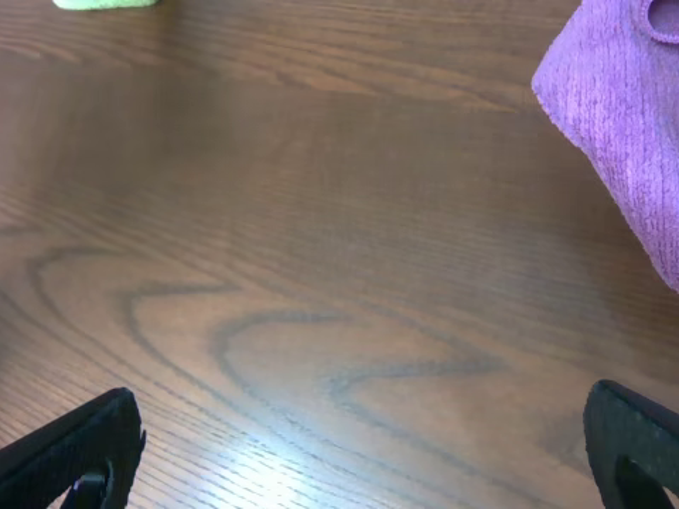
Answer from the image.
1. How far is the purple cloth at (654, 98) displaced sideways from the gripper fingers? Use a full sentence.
To line the gripper up with the purple cloth, it needs to move 16.4 centimetres to the right.
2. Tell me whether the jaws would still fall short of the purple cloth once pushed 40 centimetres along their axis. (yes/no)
no
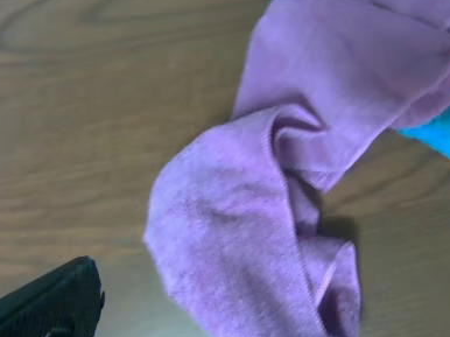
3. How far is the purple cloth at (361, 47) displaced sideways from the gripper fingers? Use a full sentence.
To line the gripper up with the purple cloth, it needs to move 5.9 centimetres to the right.
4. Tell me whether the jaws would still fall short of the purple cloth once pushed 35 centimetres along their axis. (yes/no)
no
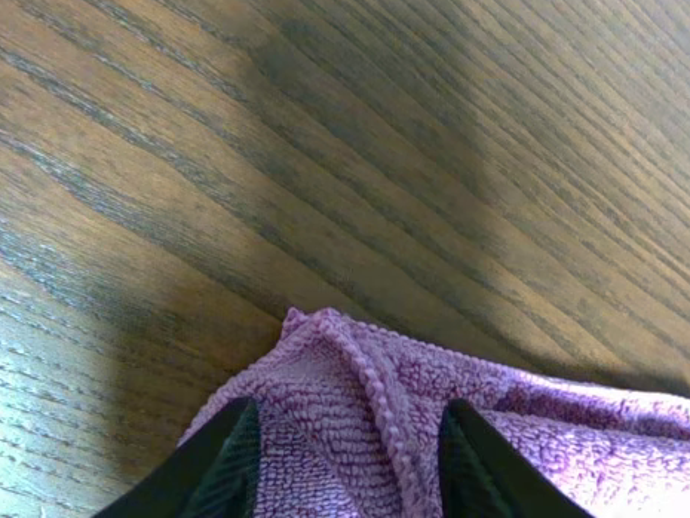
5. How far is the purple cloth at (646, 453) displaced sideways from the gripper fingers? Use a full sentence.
To line the gripper up with the purple cloth, it needs to move 9.1 centimetres to the right.
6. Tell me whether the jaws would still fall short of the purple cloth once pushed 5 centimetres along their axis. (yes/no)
no
